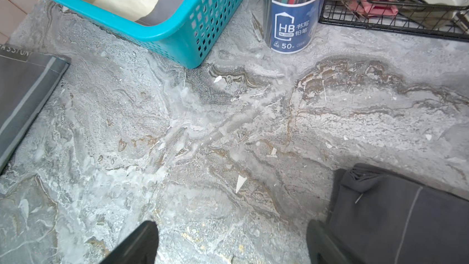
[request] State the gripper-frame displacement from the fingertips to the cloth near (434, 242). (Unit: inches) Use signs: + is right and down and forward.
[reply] (6.2, 2.3, 1.3)
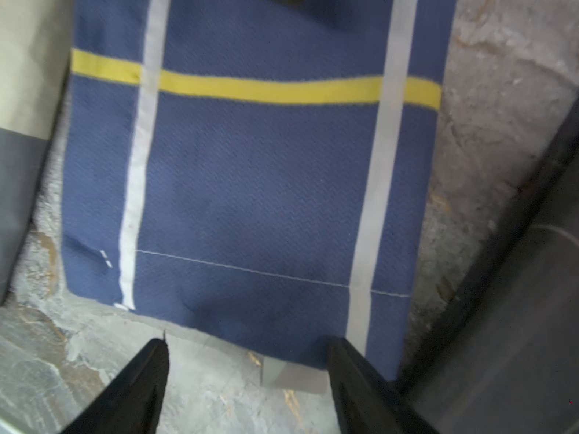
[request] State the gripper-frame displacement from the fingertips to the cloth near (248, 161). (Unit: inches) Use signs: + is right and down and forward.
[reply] (-0.1, -2.4, 1.4)
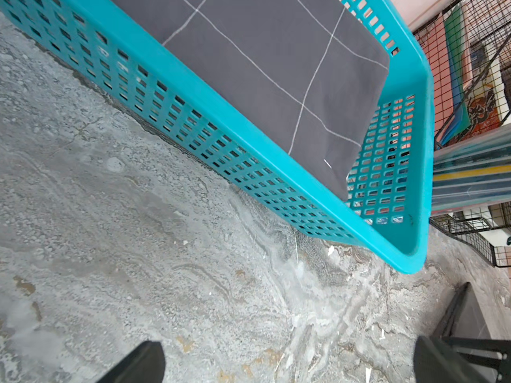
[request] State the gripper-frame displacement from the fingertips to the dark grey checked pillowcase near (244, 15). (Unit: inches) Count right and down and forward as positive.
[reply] (-1.4, -4.4, 6.9)
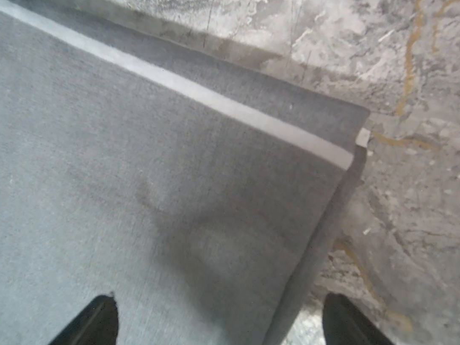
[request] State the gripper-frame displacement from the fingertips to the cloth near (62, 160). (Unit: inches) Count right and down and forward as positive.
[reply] (-2.9, -1.1, 1.9)
